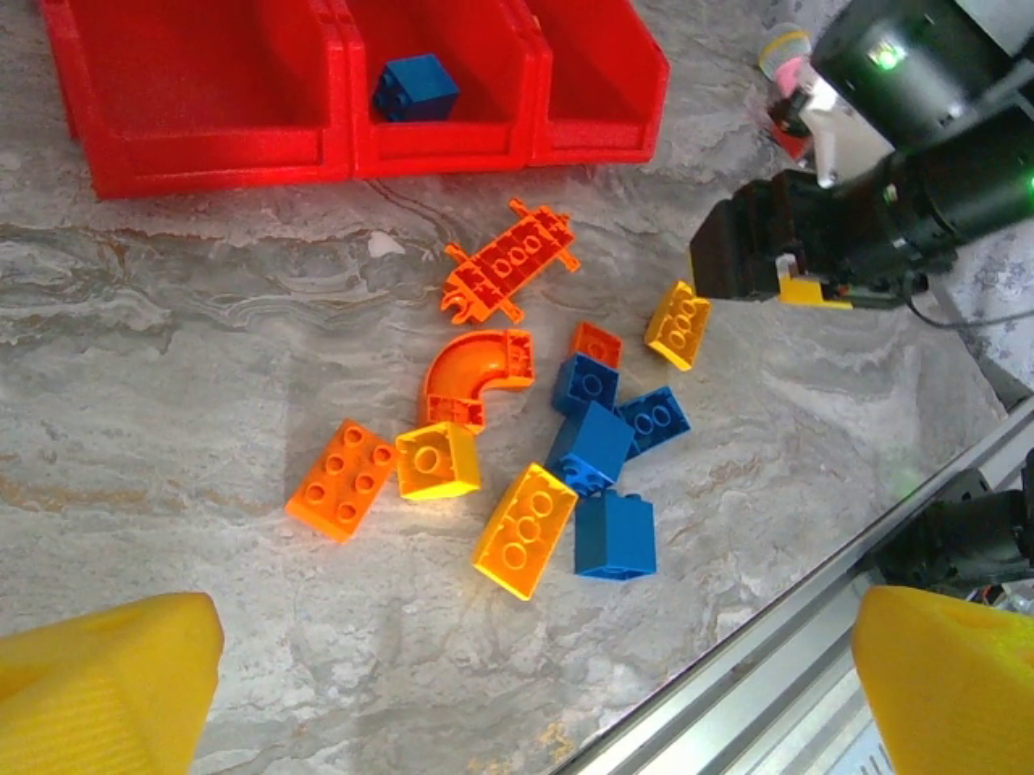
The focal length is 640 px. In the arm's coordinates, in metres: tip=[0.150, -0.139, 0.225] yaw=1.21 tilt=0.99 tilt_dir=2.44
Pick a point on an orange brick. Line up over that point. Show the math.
Orange brick: at (332, 501)
Spot straight below the gripper: (301, 676)
Gap right in the picture ≈ 0.000 m
Gap up in the picture ≈ 0.072 m
Picture right, in the arm's axes = (cos(yaw), sin(yaw)) = (cos(1.21), sin(1.21)) = (0.353, 0.936)
Picture up, in the arm's axes = (-sin(yaw), cos(yaw)) = (-0.936, 0.353)
Move = gap right × picture right + gap up × picture up = 0.000 × (0.353, 0.936) + 0.072 × (-0.936, 0.353) = (-0.067, 0.025) m
Goal = tip + move = (0.150, -0.139) + (-0.067, 0.025) = (0.083, -0.114) m
Length of the move = √((-0.067)² + 0.025²) = 0.072 m
Lined up before the move (within 0.02 m)? 0.072 ≥ 0.02, so no
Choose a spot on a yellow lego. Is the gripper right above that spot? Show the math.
Yellow lego: at (525, 525)
Spot straight below the gripper: (301, 676)
Gap right in the picture ≈ 0.099 m
Gap up in the picture ≈ 0.073 m
Picture right, in the arm's axes = (cos(yaw), sin(yaw)) = (cos(1.21), sin(1.21)) = (0.353, 0.936)
Picture up, in the arm's axes = (-sin(yaw), cos(yaw)) = (-0.936, 0.353)
Move = gap right × picture right + gap up × picture up = 0.099 × (0.353, 0.936) + 0.073 × (-0.936, 0.353) = (-0.033, 0.118) m
Goal = tip + move = (0.150, -0.139) + (-0.033, 0.118) = (0.117, -0.021) m
Length of the move = √((-0.033)² + 0.118²) = 0.123 m
Lined up (within 0.02 m)? 0.123 ≥ 0.02, so no
